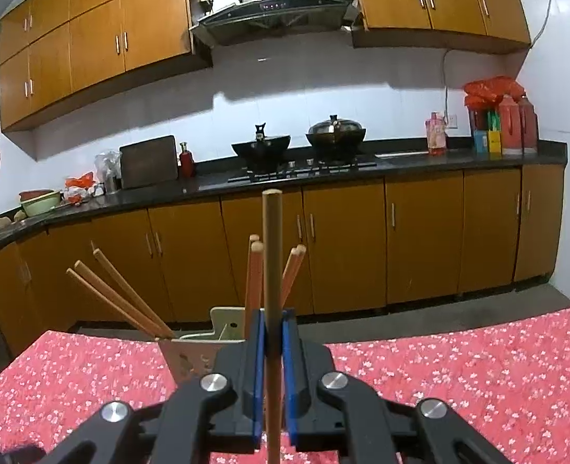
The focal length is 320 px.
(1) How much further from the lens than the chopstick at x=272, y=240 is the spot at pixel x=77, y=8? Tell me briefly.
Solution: About 1.24m.
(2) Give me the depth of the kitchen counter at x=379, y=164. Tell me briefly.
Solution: It's about 1.51m away.
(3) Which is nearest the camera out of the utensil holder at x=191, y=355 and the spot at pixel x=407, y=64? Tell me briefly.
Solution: Pretty sure it's the utensil holder at x=191, y=355.
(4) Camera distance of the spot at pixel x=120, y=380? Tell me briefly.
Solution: 0.44m from the camera.
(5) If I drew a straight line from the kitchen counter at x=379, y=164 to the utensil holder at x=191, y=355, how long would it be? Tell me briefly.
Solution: About 1.40m.
